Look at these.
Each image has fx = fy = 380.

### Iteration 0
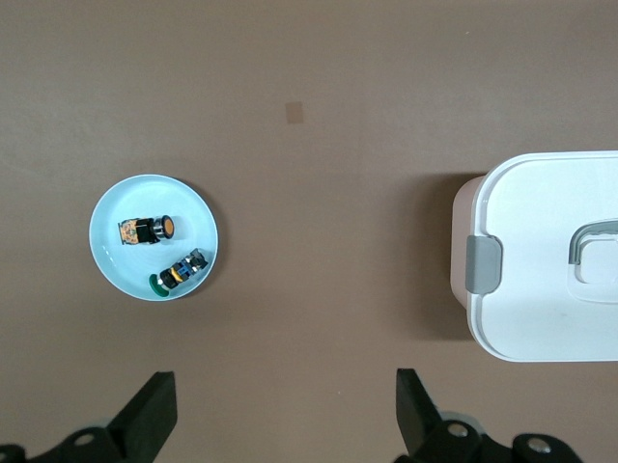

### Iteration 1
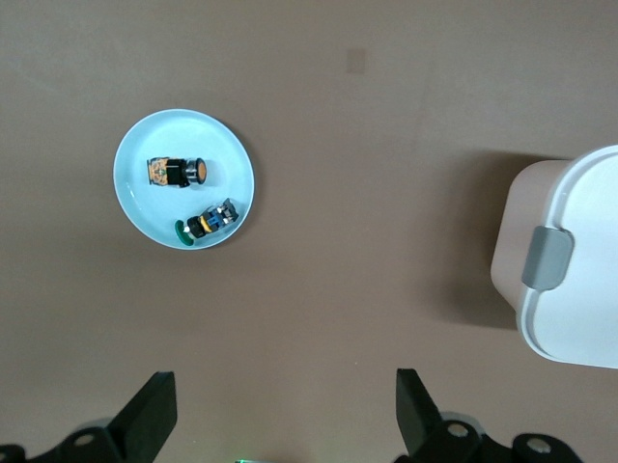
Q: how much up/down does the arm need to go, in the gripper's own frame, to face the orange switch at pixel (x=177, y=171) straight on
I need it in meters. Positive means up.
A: +0.116
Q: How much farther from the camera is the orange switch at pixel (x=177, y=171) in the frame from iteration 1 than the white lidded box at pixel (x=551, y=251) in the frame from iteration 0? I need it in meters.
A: 0.066
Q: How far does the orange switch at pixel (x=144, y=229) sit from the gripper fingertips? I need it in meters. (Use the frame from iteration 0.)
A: 0.426
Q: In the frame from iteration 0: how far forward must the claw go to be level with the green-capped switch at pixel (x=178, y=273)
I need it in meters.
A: 0.359
